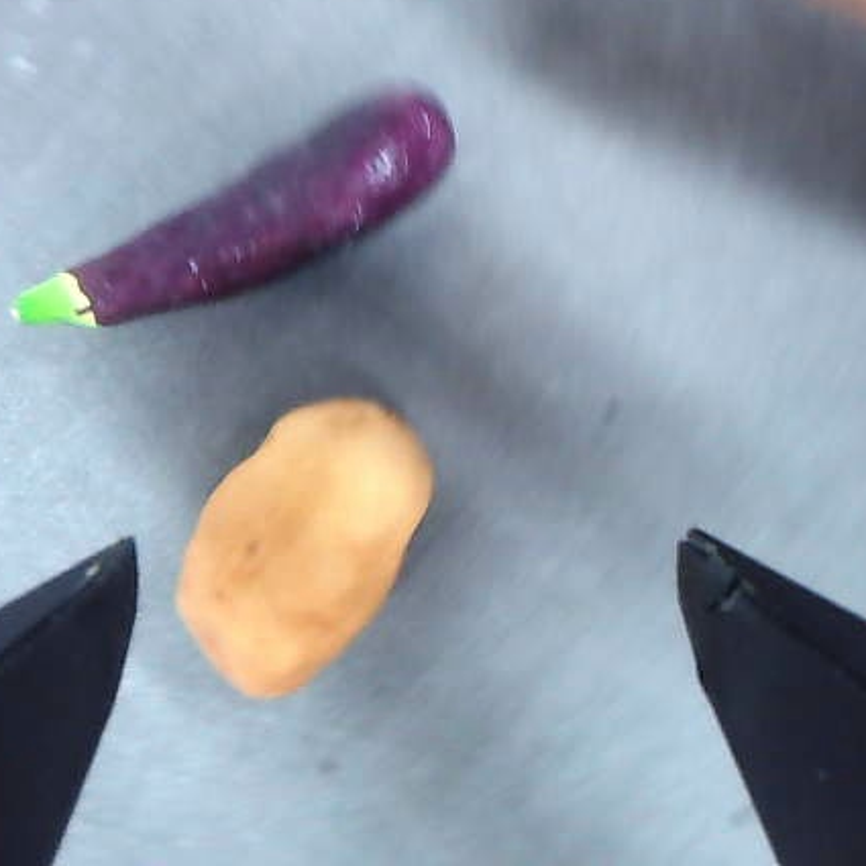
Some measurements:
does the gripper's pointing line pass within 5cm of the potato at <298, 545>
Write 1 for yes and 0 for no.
0
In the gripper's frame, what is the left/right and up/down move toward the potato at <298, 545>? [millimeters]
Left 32mm; down 65mm.
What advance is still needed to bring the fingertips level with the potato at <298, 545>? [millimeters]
115mm.
